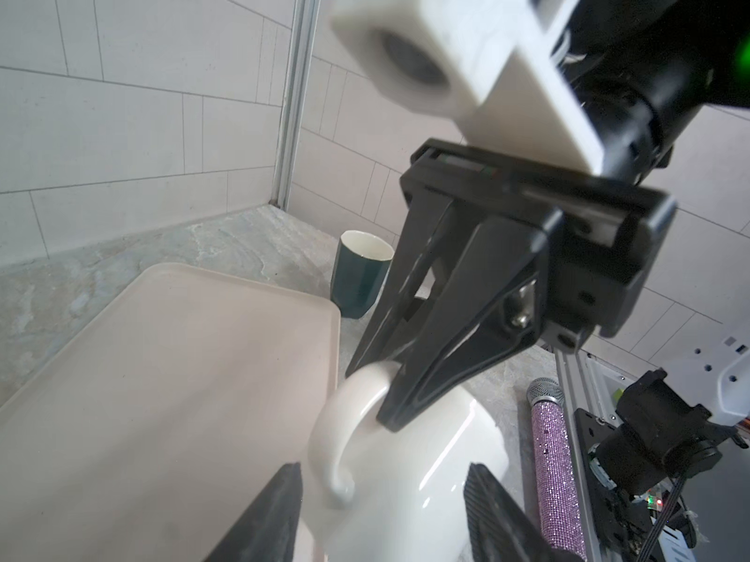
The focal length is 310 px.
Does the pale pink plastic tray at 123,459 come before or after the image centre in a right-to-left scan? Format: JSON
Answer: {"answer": "after"}
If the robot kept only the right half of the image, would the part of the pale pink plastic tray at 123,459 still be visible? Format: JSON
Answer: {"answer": "no"}
